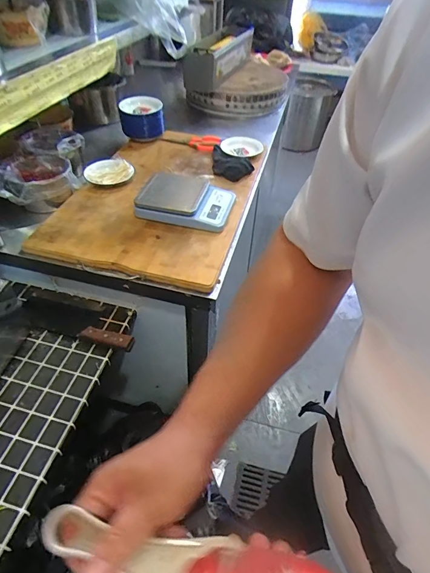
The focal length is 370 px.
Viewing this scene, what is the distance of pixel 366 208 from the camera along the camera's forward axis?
350 millimetres

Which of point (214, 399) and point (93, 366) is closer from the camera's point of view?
point (214, 399)

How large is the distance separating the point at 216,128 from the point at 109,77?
41.0 cm

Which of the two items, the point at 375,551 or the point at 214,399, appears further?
the point at 214,399

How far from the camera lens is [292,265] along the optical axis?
393 mm

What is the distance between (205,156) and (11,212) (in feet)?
1.969

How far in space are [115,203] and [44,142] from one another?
0.329 metres

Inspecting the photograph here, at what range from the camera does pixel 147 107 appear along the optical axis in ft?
3.929

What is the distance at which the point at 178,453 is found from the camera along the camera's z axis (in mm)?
306

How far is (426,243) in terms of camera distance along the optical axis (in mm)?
213

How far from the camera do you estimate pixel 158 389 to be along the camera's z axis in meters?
1.114

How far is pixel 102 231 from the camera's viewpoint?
0.850 meters

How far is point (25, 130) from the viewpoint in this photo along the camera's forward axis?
0.940 metres

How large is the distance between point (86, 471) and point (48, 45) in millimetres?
1029

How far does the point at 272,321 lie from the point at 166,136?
3.340 feet

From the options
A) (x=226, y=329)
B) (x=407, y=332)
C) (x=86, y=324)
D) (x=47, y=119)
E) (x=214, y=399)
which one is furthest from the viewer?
(x=47, y=119)

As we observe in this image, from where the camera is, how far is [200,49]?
4.986 feet

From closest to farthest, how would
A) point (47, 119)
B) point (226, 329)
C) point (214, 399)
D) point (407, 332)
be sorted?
point (407, 332) < point (214, 399) < point (226, 329) < point (47, 119)

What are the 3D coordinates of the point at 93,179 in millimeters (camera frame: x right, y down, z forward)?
(-325, -286, 981)

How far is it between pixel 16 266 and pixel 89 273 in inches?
7.18

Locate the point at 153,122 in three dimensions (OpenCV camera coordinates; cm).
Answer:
(-20.4, -54.3, 121.4)

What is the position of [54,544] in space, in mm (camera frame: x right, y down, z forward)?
(-114, 183, 260)

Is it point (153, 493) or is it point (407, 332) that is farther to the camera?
point (153, 493)
